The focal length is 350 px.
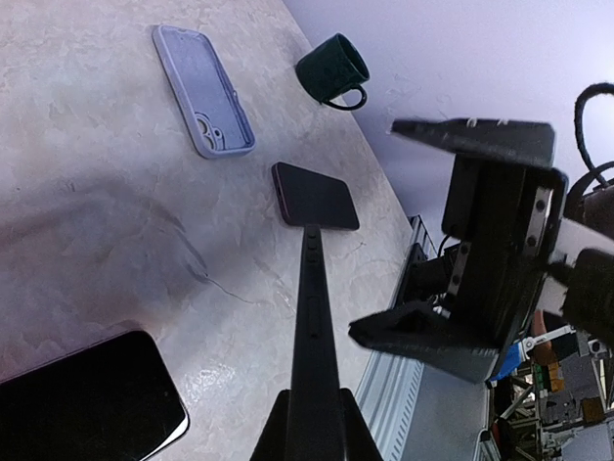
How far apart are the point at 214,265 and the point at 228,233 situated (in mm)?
35

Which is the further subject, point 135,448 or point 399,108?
point 399,108

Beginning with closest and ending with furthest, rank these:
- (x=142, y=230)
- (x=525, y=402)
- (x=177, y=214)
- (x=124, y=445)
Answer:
(x=124, y=445)
(x=142, y=230)
(x=177, y=214)
(x=525, y=402)

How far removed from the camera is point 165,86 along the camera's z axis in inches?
10.71

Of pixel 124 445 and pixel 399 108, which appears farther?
pixel 399 108

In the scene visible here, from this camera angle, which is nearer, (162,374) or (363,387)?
(162,374)

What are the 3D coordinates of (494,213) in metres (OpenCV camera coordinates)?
(0.102, -0.009, 0.170)

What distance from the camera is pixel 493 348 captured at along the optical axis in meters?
0.156

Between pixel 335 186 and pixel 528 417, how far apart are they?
3800mm

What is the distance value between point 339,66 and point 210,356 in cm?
42.4

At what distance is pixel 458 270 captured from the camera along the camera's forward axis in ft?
0.628

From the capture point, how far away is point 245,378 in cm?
23.8

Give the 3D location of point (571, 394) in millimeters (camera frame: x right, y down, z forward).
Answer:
(2841, 1765, 2647)

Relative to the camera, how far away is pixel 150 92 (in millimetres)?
255

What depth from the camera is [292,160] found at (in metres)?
0.400

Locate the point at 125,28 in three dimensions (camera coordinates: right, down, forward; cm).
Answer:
(-16.6, -18.4, 24.8)

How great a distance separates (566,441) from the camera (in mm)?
2184

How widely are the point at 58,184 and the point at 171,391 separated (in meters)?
0.143

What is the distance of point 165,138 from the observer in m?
0.255

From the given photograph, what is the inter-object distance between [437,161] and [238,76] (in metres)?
0.472

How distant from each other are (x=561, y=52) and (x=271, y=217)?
0.630m

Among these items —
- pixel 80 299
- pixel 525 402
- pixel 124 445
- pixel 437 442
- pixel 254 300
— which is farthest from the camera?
pixel 525 402

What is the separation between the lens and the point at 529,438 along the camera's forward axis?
8.035 feet
